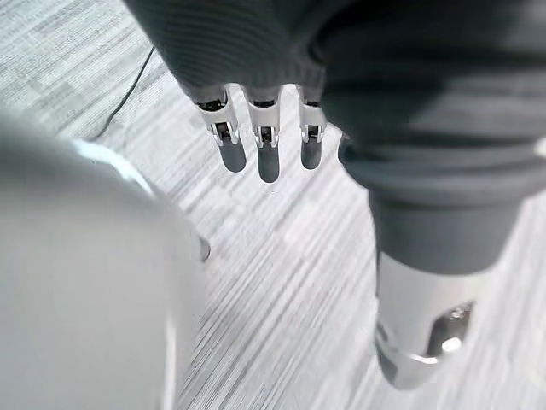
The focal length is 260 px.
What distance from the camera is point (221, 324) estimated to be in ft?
1.60

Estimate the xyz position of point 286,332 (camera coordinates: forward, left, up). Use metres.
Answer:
(0.534, -0.012, -0.250)

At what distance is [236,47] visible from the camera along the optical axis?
0.199ft

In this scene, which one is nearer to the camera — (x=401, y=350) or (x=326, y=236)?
(x=401, y=350)

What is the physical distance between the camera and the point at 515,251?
92.4 cm

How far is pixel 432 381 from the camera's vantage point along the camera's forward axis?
0.66 meters

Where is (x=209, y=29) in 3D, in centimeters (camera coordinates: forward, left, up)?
(5.5, 1.5, 3.9)

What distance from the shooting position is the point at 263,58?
6.3cm

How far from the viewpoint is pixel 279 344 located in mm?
524

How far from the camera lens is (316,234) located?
0.61 m

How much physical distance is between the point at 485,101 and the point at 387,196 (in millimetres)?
22

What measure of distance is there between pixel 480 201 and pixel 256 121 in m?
0.12

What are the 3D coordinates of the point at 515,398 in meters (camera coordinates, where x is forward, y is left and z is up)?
(0.799, -0.744, -0.590)

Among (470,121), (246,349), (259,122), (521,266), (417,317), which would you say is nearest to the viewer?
(470,121)

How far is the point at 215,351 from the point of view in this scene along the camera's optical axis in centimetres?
47.7

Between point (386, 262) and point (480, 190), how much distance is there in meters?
0.03

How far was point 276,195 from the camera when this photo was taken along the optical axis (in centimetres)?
58.5

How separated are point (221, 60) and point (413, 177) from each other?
0.06 m

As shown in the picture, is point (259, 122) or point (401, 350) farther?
point (259, 122)

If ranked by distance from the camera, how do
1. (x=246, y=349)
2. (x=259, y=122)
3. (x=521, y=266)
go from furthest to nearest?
(x=521, y=266), (x=246, y=349), (x=259, y=122)

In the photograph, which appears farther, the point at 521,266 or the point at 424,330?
the point at 521,266

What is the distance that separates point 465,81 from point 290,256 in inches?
21.33

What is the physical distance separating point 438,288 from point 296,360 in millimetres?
552
